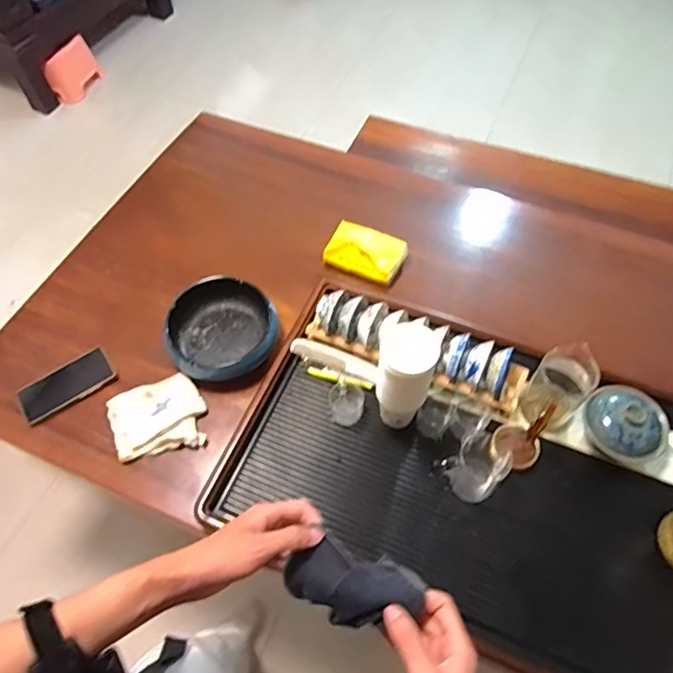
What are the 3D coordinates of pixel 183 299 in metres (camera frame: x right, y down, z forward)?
(-0.290, -0.069, 0.996)

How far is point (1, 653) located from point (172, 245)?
876 millimetres

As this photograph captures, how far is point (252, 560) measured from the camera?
439 mm

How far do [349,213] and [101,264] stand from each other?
54.4 centimetres

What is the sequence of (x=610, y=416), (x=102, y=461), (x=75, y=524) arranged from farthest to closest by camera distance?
(x=75, y=524) > (x=102, y=461) > (x=610, y=416)

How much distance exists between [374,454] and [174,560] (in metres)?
0.469

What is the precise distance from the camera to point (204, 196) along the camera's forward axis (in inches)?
46.77

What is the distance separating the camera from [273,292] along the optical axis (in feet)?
3.697

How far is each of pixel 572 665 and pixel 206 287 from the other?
84.6cm

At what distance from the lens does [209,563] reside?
0.440m

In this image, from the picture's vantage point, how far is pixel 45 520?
1736 mm

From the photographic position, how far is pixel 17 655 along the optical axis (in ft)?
1.251

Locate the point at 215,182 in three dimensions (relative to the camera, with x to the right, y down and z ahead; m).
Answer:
(-0.275, -0.352, 1.203)

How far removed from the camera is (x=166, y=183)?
119.9 centimetres

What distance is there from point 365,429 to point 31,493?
1.405 meters

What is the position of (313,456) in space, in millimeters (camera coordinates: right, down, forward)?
(-38, 197, 860)

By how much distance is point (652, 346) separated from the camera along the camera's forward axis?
1.643 m

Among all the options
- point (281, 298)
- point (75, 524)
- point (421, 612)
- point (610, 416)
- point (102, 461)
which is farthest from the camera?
point (75, 524)

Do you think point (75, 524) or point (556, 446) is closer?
point (556, 446)

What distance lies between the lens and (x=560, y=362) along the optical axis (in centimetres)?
78.5

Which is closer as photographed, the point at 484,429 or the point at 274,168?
the point at 484,429

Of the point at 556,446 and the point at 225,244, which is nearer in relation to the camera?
the point at 556,446

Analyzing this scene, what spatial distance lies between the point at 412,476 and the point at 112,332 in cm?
66.2
